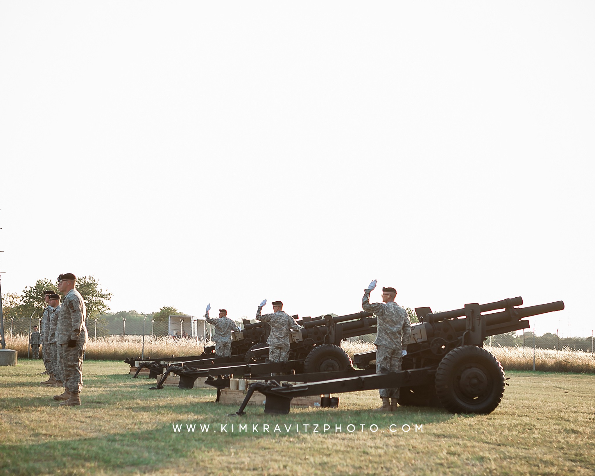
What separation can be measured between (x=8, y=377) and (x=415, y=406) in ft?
36.8

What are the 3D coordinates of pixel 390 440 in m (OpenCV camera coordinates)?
(1.01, 2.20, 6.16)

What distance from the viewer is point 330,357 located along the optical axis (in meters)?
12.4

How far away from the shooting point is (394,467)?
4.95 metres

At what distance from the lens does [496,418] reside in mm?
8250

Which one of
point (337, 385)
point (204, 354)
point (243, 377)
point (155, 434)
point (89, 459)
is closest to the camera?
point (89, 459)

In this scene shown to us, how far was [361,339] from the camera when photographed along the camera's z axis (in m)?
31.0

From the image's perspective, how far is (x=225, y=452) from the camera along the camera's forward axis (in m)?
5.39

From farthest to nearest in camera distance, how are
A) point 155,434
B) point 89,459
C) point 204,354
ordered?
point 204,354, point 155,434, point 89,459

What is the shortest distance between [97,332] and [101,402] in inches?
1367

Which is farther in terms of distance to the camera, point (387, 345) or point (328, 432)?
point (387, 345)

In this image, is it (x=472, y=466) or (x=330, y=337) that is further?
(x=330, y=337)

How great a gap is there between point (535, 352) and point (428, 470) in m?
27.7

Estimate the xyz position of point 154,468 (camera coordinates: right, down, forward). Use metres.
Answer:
(-1.20, 1.93, 4.73)

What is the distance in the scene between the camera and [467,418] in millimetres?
8211

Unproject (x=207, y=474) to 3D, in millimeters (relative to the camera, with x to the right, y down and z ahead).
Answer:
(-727, 1915, 4598)

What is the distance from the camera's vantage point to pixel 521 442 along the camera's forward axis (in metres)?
6.36

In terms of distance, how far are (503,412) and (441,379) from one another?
1.34 m

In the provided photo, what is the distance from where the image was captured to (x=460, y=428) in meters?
7.22

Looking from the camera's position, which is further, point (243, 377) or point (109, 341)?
point (109, 341)

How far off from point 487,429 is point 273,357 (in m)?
6.43

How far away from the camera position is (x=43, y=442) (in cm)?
575

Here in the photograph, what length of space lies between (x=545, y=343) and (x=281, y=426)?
63.2m
